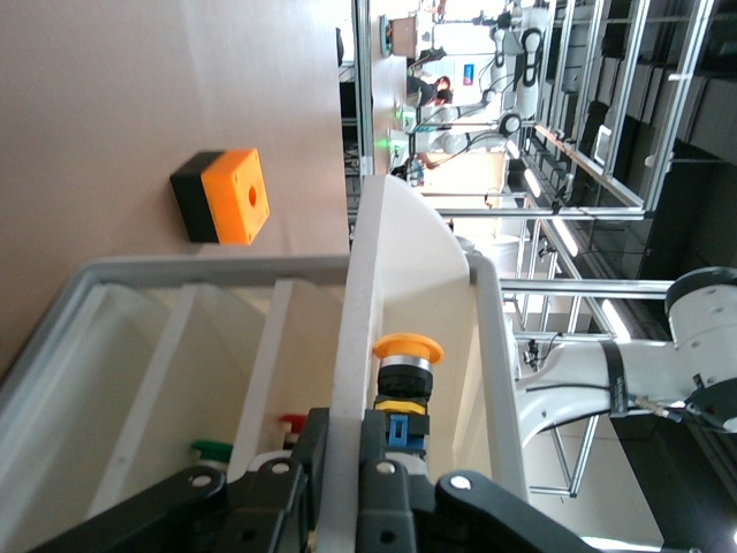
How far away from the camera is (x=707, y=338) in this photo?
547 millimetres

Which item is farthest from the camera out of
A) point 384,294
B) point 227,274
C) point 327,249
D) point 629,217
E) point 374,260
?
point 629,217

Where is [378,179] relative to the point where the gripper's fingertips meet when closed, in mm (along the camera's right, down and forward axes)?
(14, -121, 94)

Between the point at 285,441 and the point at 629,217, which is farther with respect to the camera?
the point at 629,217

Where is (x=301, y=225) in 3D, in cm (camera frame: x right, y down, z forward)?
(-13.7, -10.9, 86.3)

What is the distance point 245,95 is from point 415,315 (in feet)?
1.486

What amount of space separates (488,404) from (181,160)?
14.75 inches

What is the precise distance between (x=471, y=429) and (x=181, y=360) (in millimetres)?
187

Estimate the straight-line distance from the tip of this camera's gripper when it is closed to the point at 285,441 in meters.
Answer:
0.135

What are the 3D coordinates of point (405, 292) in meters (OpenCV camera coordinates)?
(0.021, 0.007, 0.279)

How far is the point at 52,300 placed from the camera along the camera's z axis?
0.292 metres

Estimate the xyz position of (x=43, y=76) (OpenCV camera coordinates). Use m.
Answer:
(-0.209, -0.130, 0.282)

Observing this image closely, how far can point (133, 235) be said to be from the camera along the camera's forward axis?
0.372m

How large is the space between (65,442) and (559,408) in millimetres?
582

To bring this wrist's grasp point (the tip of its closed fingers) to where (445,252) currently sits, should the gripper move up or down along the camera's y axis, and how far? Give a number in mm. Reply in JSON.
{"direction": "up", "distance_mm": 80}

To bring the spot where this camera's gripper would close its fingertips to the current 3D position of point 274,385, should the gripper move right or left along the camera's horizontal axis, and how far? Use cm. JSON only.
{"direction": "left", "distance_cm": 4.6}

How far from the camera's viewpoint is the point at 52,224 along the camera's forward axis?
11.43 inches

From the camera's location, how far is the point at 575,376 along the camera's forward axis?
62.7 centimetres

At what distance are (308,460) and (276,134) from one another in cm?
66.6

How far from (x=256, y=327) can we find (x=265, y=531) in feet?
0.847

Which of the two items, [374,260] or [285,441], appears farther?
[285,441]

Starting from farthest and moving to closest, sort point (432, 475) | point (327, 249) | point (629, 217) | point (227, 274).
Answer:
1. point (629, 217)
2. point (327, 249)
3. point (432, 475)
4. point (227, 274)

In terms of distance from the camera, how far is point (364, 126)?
1878 millimetres

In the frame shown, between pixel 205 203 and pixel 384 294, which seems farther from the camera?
pixel 205 203

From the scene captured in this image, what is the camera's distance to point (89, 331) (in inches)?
11.49

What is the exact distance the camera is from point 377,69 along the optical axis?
6.538 feet

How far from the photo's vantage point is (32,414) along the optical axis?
0.254 meters
